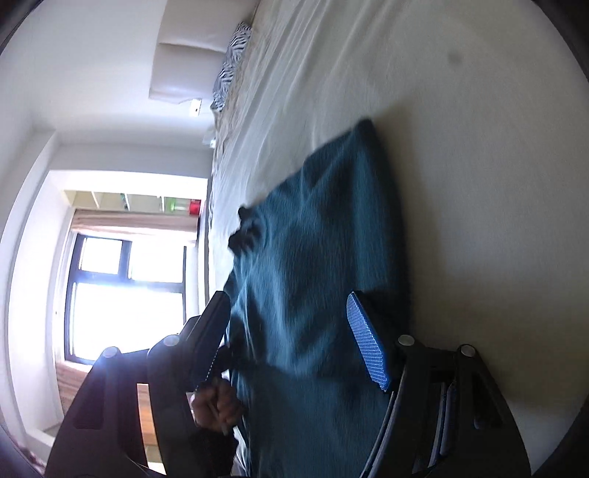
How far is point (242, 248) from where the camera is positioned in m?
0.39

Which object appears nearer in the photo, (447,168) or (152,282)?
(447,168)

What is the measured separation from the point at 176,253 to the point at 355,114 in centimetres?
316.1

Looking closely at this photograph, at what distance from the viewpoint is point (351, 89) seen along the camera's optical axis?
16.7cm

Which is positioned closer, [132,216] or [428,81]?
[428,81]

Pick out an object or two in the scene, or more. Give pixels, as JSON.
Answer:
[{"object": "bright window", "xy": [124, 294]}]

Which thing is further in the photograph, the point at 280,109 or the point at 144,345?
the point at 144,345

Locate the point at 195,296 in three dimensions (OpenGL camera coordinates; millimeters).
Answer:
(-1156, -714, -2614)

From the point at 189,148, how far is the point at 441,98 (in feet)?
8.91

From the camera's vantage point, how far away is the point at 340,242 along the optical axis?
15.9 cm

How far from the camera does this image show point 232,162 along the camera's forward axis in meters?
0.69

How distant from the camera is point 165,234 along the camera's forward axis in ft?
8.86

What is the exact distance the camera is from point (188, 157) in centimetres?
226.6

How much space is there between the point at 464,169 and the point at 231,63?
1535mm

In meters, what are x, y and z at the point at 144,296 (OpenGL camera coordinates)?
(-1.875, -0.743, -2.477)

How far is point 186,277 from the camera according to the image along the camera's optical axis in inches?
108.36

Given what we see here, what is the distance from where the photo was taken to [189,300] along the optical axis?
102.43 inches

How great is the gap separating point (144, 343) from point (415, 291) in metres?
3.09
